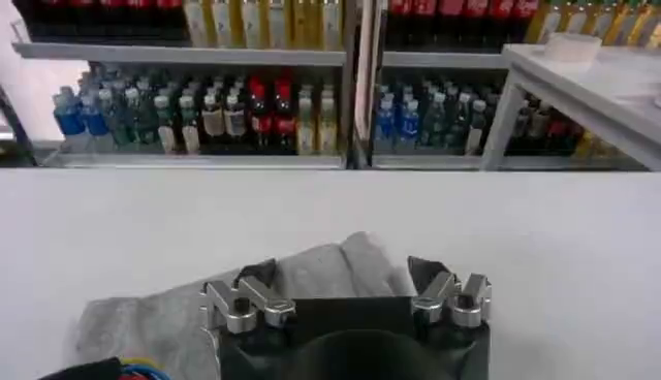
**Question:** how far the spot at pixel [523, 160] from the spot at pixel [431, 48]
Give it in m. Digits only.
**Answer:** 0.508

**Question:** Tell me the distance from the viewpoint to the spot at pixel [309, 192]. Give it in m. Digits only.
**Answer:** 0.280

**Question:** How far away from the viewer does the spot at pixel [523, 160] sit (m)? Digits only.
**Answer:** 1.144

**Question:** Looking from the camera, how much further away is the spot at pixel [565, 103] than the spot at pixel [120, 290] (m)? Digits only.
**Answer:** 0.446

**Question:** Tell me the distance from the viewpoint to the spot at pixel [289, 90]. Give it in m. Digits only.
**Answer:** 1.018

